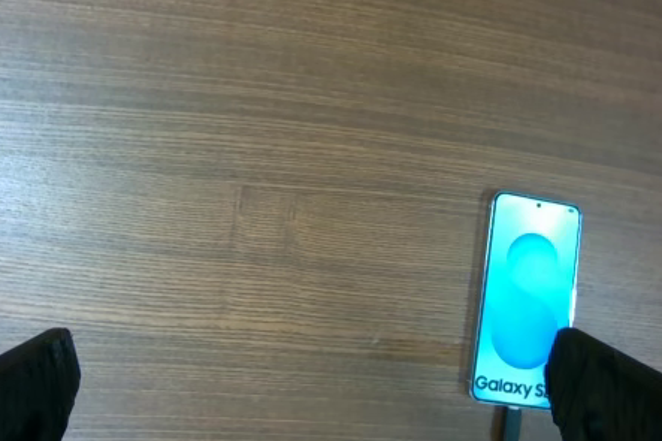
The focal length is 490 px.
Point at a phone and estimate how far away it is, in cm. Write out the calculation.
Pixel: (529, 281)
Edge pixels: (514, 406), (540, 200)
Span in the image = √((540 - 514)² + (406 - 200)²) = 208 px
Real span ≈ 14.5 cm
Depth = focal length · real span / span in the image = 490 · 14.5 / 208 = 34.2 cm
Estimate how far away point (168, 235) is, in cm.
31.5
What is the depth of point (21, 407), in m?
0.077
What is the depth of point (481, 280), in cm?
34.5
